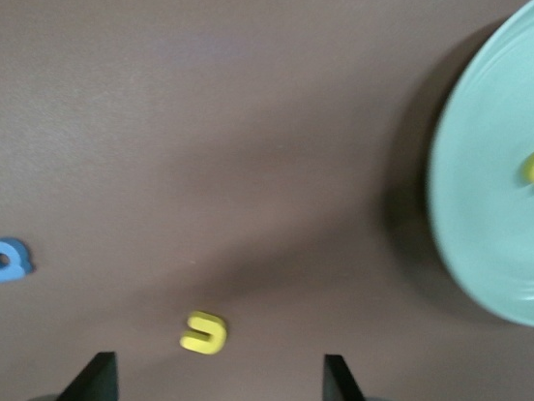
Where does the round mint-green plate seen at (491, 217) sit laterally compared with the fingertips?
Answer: right: 16.3 centimeters
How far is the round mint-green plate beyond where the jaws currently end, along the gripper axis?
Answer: 7.3 centimeters
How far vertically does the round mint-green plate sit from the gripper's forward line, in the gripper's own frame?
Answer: up: 5.8 centimeters
